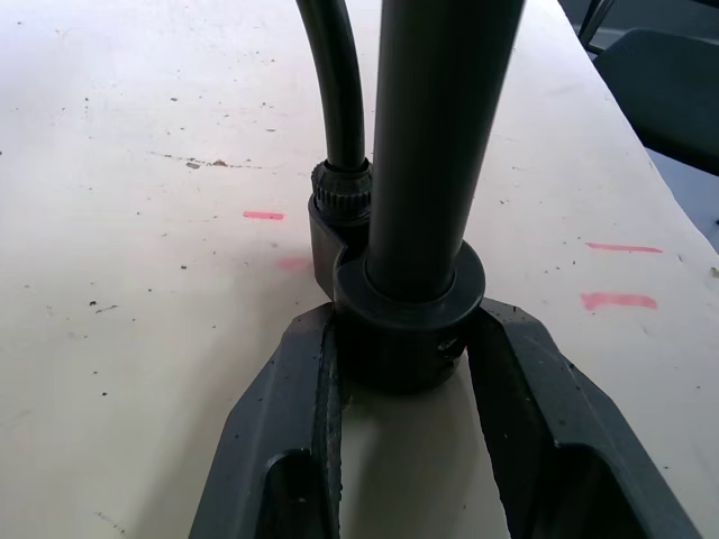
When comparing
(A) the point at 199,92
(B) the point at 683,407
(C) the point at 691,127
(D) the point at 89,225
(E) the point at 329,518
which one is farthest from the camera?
(C) the point at 691,127

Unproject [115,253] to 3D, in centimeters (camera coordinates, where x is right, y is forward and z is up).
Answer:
(-6.4, 11.5, 0.5)

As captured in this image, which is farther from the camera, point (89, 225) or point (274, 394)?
point (89, 225)

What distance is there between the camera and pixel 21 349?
0.10m

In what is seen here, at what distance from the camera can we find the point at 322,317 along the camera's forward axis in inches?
3.35

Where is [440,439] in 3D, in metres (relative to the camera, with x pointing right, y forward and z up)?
(0.016, 0.090, -0.034)

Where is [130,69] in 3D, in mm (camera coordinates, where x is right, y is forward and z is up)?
(-92, 174, 81)

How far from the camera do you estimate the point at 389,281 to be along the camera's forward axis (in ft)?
0.25

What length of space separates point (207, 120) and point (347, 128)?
0.10 meters

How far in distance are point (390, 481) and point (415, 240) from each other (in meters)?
0.05

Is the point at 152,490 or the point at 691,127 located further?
the point at 691,127

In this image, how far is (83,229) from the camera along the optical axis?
0.12 m

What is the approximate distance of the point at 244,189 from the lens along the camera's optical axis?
13.4 cm

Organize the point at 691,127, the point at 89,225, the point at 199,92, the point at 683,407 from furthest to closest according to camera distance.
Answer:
the point at 691,127
the point at 199,92
the point at 89,225
the point at 683,407

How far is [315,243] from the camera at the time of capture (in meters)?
0.10

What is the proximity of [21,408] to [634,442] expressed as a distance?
109 millimetres

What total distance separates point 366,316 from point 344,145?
0.03 meters

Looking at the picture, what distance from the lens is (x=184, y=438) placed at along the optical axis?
8.7 centimetres

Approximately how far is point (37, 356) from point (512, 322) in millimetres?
99

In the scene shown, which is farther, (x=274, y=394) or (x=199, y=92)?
(x=199, y=92)

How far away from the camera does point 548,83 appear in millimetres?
190

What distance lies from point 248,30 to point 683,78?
987 mm

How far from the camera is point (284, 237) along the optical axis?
12.2cm
